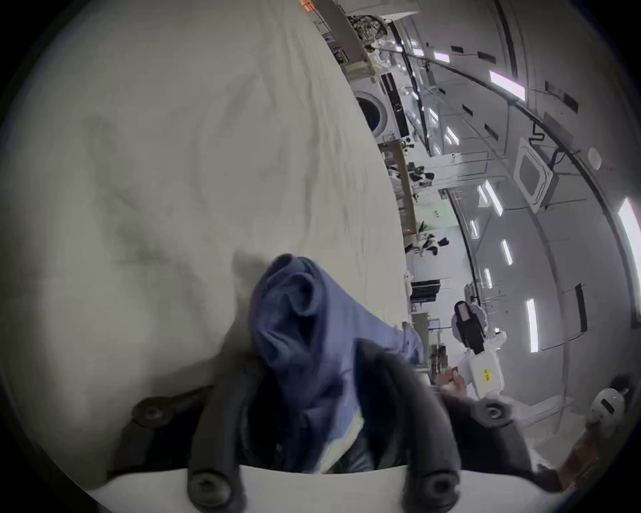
* **depth of pixel (431,252) (feet):** 13.2
* **pixel (189,285) distance from viewpoint (feet):** 0.2
* **camera distance difference pixel (439,216) vs pixel (253,237) (feet):** 15.5
* **farther from camera (pixel (472,149) vs pixel (465,324)):** pixel (472,149)
* **viewer distance to pixel (412,205) (feet):** 6.5
* **true distance pixel (189,285) to pixel (472,149) (feet):** 28.9
